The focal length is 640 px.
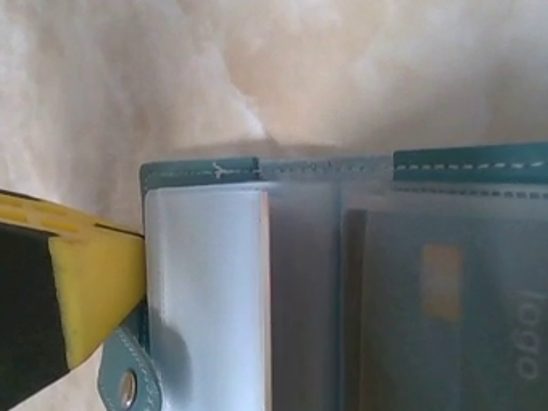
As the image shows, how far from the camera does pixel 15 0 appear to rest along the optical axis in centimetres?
27.6

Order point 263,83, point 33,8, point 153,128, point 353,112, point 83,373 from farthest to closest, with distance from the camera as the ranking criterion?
point 33,8, point 83,373, point 153,128, point 263,83, point 353,112

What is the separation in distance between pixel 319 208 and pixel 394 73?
30 mm

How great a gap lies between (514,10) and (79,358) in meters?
0.124

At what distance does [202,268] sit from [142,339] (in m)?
0.042

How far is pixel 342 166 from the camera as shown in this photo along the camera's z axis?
126mm

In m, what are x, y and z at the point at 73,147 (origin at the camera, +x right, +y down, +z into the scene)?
(-0.074, -0.021, 0.234)

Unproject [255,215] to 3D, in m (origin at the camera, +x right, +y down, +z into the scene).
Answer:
(-0.004, 0.002, 0.140)

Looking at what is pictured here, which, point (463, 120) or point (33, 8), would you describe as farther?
point (33, 8)

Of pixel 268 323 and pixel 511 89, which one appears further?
pixel 268 323

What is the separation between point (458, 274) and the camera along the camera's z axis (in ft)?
0.328

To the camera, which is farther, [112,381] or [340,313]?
[112,381]

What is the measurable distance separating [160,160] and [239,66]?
0.044 m

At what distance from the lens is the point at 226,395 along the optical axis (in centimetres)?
14.5

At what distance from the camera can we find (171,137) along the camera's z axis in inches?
7.04

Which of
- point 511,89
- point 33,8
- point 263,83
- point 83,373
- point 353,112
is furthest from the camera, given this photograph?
point 33,8

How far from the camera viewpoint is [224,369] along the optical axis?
14.5cm

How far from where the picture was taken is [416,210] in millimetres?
108

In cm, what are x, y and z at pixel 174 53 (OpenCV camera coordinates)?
(-2.7, -4.1, 17.5)

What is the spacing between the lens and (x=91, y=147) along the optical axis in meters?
0.222

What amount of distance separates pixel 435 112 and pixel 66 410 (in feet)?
0.680

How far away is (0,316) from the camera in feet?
0.477
